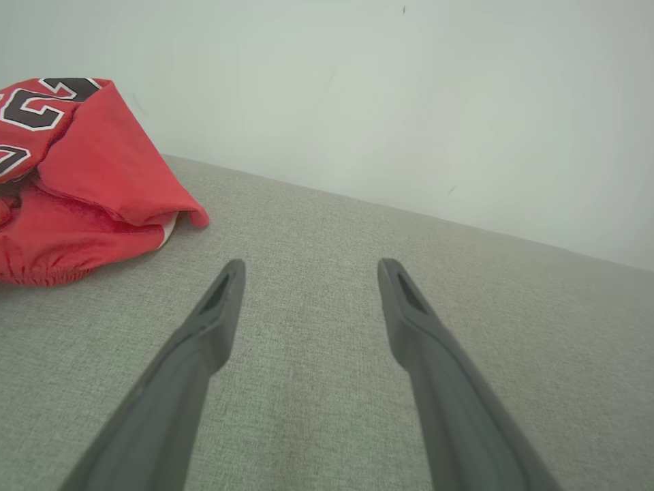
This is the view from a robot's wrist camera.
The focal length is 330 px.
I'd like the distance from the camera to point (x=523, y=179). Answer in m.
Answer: 0.626
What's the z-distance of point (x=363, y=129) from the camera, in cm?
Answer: 58.8
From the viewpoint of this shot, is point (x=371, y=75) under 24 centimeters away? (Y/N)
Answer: N
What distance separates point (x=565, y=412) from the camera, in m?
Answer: 0.231
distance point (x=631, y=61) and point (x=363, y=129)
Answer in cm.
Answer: 43.3
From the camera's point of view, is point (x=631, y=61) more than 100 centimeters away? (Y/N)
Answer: N
